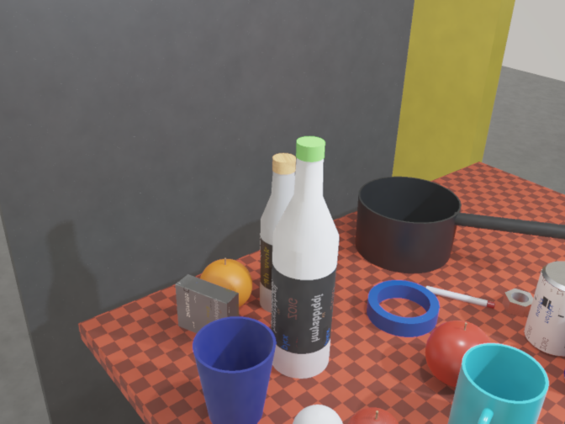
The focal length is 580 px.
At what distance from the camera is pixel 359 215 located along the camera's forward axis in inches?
37.64

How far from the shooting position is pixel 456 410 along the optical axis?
61.7 cm

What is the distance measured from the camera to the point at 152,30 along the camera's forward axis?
98.5cm

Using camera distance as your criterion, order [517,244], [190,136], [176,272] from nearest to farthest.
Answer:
[517,244] < [190,136] < [176,272]

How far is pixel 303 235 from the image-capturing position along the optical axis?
632 millimetres

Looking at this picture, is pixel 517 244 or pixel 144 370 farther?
pixel 517 244

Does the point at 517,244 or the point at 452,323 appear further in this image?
the point at 517,244

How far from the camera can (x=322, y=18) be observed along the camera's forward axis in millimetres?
1211

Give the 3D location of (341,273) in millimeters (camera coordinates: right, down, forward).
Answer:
(95, 99, 925)

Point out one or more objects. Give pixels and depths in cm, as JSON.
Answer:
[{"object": "cup", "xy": [234, 353], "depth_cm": 67.9}, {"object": "bottle", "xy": [304, 270], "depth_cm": 64.5}, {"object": "nut", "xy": [517, 302], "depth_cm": 83.5}]

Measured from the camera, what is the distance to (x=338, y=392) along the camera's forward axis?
70.3cm

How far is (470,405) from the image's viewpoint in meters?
0.59

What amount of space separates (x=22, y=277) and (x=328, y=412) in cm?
64.9

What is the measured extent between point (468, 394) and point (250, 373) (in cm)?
22.5

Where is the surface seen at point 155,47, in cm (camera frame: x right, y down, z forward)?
(-21.7, -28.2, 100.1)

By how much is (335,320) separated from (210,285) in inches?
7.37

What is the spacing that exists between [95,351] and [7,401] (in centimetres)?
109.1

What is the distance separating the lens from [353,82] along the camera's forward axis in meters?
1.35
